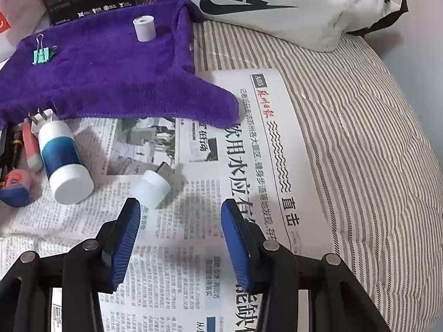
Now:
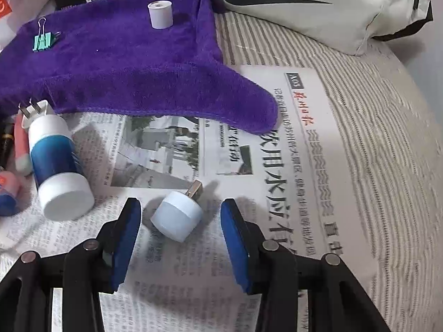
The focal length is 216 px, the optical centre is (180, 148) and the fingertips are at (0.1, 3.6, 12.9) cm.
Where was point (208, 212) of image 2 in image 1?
[180, 190]
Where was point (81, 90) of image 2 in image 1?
[80, 100]
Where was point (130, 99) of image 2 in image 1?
[120, 105]
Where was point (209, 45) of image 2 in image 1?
[181, 58]
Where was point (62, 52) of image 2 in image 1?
[60, 66]
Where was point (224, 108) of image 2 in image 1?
[195, 109]
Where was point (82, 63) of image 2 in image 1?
[78, 76]
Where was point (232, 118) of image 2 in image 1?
[202, 116]
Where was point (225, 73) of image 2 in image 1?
[194, 82]
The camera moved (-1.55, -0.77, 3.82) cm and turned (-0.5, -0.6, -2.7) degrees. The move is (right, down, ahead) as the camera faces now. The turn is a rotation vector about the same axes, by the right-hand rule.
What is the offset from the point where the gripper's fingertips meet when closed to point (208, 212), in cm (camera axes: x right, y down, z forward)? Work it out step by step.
In image 1: (180, 190)
Lens distortion: small
Without the rotation = (180, 190) rotated by (0.5, 0.6, 2.7) degrees = (180, 188)
Parallax in x = 180 - 208 = -28 px
Pixels from centre = 180 - 180 = 0 px
Depth = (focal length * move right - pixels from centre * move ahead) / parallax = (216 * (-1.55) - 0 * 3.82) / (-28) = (-334.8 - 0) / (-28) = -334.8 / (-28) = 12.0 cm
Right of the camera ~ 1.6 cm
Down from the camera ~ 3.7 cm
From the fingertips = (right, down, depth) - fingertips = (1.6, 3.7, 12.0) - (0.1, 3.6, 12.9) = (1.5, 0.1, -0.9) cm
If I closed now, would that point be between the fingertips? yes
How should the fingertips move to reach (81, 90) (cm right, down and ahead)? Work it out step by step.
In image 1: (80, 100)
Lens distortion: too large to triangulate
Estimated depth ~ 16.1 cm
Right of the camera ~ -8.2 cm
Down from the camera ~ -4.8 cm
From the fingertips = (right, down, depth) - fingertips = (-8.2, -4.8, 16.1) - (0.1, 3.6, 12.9) = (-8.3, -8.4, 3.2) cm
If I closed now, would that point be between the fingertips? no
